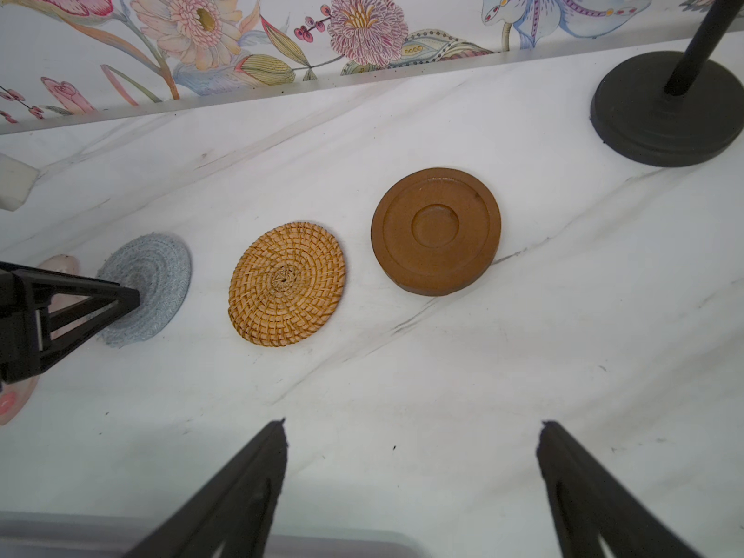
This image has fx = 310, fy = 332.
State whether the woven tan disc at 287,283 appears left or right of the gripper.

Should be left.

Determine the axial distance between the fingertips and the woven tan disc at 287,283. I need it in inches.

6.7in or so.

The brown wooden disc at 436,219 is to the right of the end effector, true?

yes

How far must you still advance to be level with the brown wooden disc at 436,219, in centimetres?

That'd be 19.5cm.

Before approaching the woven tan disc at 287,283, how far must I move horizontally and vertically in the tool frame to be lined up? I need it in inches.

Go 4.3in to the left and 1.7in down.

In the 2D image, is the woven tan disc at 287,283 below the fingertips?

No.

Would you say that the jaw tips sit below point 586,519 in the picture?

No.

